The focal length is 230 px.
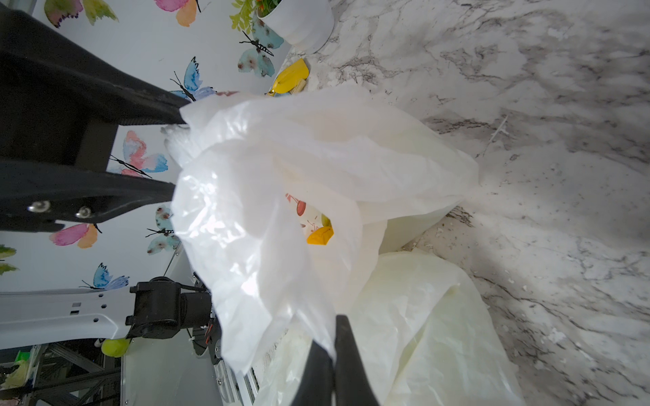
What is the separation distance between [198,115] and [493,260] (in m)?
0.26

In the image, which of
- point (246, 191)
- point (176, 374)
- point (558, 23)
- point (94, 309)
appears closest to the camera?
point (246, 191)

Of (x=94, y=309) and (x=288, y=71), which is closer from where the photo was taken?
(x=94, y=309)

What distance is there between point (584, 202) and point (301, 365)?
256mm

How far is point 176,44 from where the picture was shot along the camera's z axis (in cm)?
49.5

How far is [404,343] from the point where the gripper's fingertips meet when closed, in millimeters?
91

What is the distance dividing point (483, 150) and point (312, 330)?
26.0 cm

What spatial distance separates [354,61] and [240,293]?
431mm

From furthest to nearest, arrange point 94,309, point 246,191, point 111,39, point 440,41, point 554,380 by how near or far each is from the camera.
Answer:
point 111,39 → point 94,309 → point 440,41 → point 554,380 → point 246,191

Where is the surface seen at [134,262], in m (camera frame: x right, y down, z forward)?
(-0.550, 0.161, 0.648)

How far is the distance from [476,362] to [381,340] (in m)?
0.07

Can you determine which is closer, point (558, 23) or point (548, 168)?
point (548, 168)

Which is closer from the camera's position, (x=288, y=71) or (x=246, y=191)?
(x=246, y=191)

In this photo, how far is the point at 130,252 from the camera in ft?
2.07

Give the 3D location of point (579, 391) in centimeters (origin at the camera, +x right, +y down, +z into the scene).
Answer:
(18.7, 13.1, 16.8)

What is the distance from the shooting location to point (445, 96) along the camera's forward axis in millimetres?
287

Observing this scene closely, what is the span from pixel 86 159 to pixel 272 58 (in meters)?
0.58

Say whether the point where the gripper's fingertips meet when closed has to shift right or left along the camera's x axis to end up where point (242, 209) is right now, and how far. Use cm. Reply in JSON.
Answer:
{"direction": "left", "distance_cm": 2.7}

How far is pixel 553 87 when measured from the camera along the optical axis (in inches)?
8.69

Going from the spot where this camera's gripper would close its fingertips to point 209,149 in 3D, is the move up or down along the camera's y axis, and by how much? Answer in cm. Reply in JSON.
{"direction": "up", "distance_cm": 6.7}

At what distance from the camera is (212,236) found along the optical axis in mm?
73

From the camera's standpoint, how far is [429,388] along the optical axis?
0.497 feet

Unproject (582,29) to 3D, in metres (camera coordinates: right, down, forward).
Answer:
(0.246, -0.154, 0.218)

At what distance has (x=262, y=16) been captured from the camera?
43.2 centimetres

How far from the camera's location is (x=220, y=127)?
3.31 inches

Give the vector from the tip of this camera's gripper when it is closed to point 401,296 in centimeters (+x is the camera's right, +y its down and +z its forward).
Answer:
(5.5, 1.5, 7.4)

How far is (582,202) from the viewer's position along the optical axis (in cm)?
19.0
